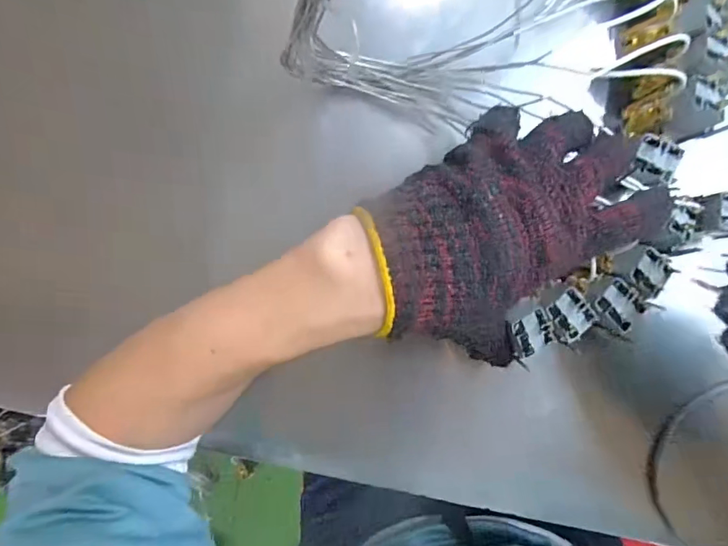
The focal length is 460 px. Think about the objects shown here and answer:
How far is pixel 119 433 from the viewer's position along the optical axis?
24.6cm

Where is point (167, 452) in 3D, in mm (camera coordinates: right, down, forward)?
(-113, 103, 265)

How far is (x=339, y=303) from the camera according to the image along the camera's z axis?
0.698ft

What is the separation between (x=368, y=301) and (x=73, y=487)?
0.18m

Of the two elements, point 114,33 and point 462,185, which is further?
point 114,33

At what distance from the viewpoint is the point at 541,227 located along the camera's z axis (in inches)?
8.88

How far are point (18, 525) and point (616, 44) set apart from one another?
0.45 m

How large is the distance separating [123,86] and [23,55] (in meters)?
0.18

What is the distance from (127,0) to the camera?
857 mm

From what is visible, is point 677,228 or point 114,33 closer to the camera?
point 677,228

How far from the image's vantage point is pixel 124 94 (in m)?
0.88

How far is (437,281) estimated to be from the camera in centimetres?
20.9

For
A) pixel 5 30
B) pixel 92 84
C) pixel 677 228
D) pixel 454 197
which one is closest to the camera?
pixel 454 197

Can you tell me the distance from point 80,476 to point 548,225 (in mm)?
270

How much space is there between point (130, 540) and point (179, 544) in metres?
0.03

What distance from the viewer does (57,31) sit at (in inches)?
30.08

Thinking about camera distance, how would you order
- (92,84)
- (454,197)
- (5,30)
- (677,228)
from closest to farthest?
(454,197) < (677,228) < (5,30) < (92,84)

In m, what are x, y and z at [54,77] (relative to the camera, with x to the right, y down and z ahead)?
(-0.511, -0.324, 0.764)

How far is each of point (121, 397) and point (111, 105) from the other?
0.79 meters

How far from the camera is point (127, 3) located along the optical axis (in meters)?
0.86

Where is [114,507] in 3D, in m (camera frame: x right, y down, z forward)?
(-0.127, 0.119, 0.235)

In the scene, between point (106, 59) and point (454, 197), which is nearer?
point (454, 197)

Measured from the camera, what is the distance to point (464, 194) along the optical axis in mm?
220
